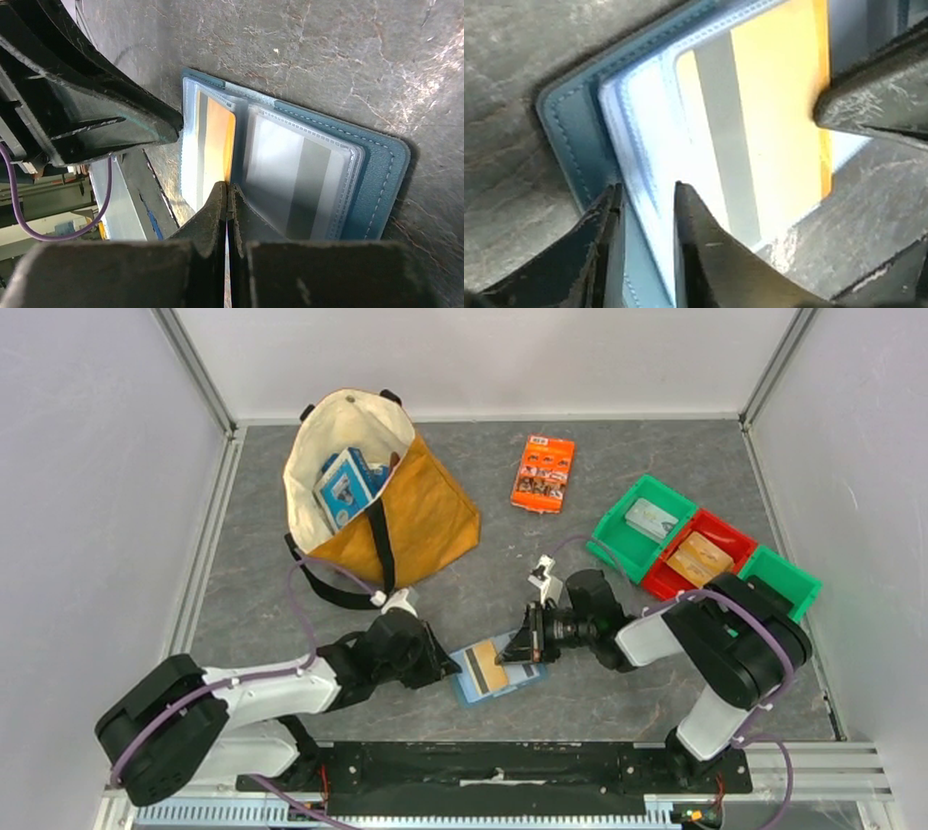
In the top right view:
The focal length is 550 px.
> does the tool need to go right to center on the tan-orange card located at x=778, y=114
yes
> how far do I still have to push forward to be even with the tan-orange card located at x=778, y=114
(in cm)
approx. 3.6 cm
